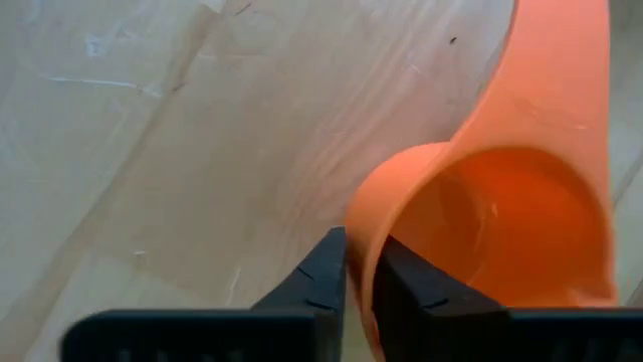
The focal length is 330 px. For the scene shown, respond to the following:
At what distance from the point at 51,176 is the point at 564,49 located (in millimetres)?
154

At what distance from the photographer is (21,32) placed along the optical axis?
98mm

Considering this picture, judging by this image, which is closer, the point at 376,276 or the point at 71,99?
the point at 376,276

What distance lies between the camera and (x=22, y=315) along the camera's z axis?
11.2 centimetres

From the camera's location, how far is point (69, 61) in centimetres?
10.2

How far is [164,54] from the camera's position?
0.351 ft

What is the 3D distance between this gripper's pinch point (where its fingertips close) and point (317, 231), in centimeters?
2.4

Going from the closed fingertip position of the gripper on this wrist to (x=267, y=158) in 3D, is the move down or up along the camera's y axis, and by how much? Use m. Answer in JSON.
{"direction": "up", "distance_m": 0.029}

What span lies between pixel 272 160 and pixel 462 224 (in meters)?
0.079

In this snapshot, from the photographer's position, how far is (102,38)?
102 mm

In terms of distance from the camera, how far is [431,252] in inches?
5.18

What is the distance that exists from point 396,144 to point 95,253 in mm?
118

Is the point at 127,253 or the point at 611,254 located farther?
the point at 127,253

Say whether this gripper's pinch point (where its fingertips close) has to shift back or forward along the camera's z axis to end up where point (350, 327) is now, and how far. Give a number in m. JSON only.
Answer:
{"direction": "forward", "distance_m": 0.029}

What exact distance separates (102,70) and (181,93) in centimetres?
2.4

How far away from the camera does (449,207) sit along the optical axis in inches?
5.08

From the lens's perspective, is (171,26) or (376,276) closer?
(376,276)

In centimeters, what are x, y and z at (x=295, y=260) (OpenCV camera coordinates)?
(-1.1, 3.1, 13.0)

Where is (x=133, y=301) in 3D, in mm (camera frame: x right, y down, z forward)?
(-71, 43, 119)

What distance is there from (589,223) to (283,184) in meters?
0.099

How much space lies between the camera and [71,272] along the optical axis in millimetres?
113

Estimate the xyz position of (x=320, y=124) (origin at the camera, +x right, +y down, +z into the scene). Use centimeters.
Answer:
(-0.1, -2.2, 12.2)

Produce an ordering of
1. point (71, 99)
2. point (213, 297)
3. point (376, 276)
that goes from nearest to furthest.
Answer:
point (376, 276) < point (71, 99) < point (213, 297)

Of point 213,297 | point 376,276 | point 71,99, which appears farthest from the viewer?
point 213,297

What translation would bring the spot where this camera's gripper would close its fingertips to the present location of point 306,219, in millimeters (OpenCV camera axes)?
(-17, -5, 18)

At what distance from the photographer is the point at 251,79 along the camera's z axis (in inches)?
4.49

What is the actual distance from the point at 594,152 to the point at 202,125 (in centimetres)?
11.9
